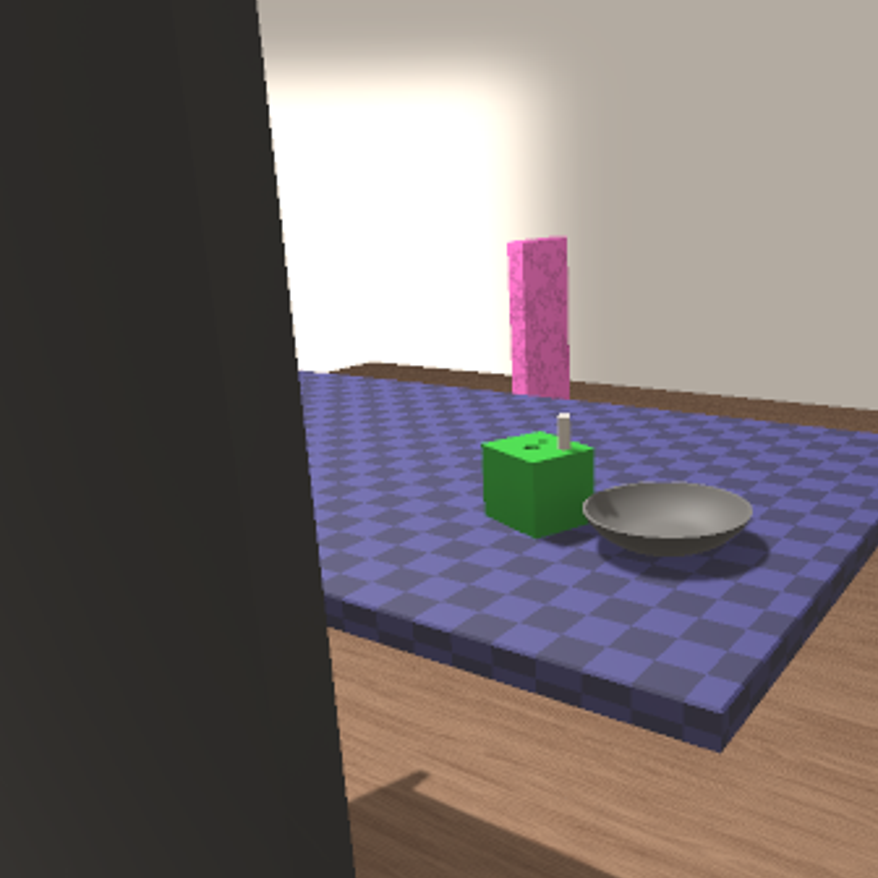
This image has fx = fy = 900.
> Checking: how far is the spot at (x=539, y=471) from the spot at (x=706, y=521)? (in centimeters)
15 cm
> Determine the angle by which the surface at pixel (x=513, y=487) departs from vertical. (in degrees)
0°
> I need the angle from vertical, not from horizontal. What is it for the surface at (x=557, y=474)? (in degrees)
1°
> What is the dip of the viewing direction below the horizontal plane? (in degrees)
15°
